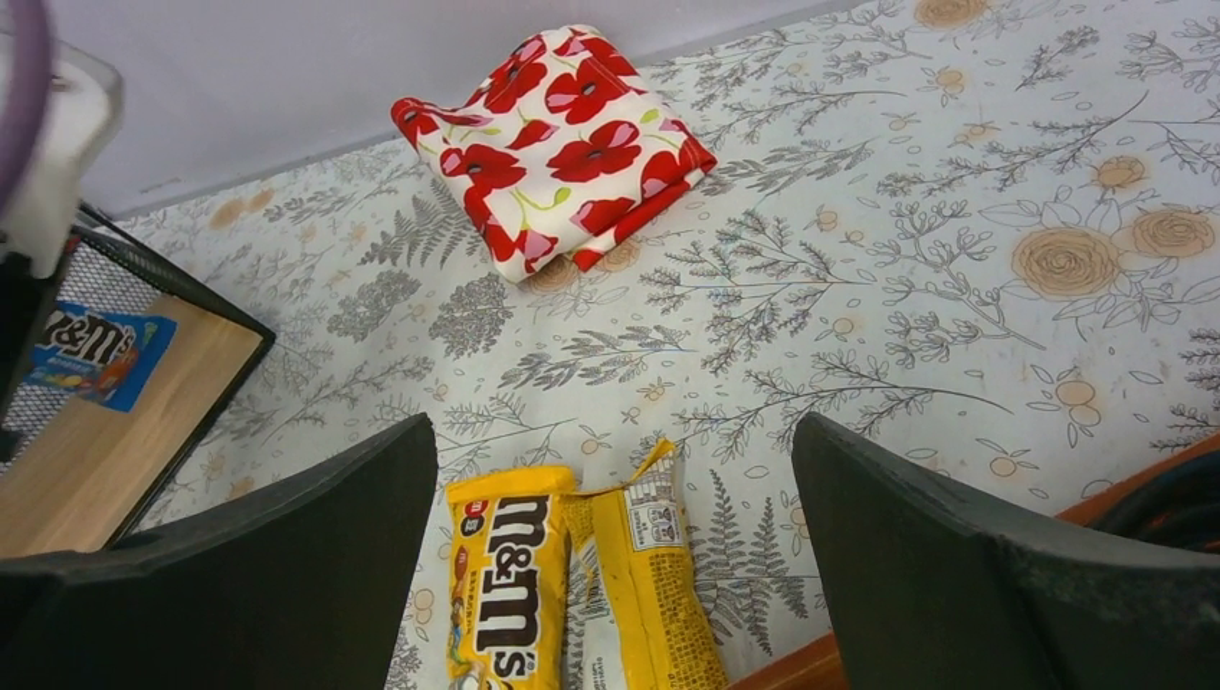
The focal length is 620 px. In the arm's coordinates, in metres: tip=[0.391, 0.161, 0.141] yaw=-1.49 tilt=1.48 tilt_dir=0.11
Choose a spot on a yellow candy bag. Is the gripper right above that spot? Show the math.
Yellow candy bag: pixel (510, 538)
Where the gripper would land: (734, 571)
Gap right in the image ≈ -0.093 m
Gap up in the image ≈ 0.018 m
Image right, in the arm's axes = (cos(yaw), sin(yaw)) = (cos(-1.49), sin(-1.49)) = (0.081, -0.997)
Image up, in the arm's axes = (-sin(yaw), cos(yaw)) = (0.997, 0.081)
Move = gap right · image right + gap up · image up = -0.093 · (0.081, -0.997) + 0.018 · (0.997, 0.081) = (0.010, 0.094) m
Target = tip + move = (0.391, 0.161) + (0.010, 0.094) = (0.401, 0.255) m
Distance to move = √(0.010² + 0.094²) = 0.095 m
Lined up (within 0.02 m)? 0.095 ≥ 0.02, so no
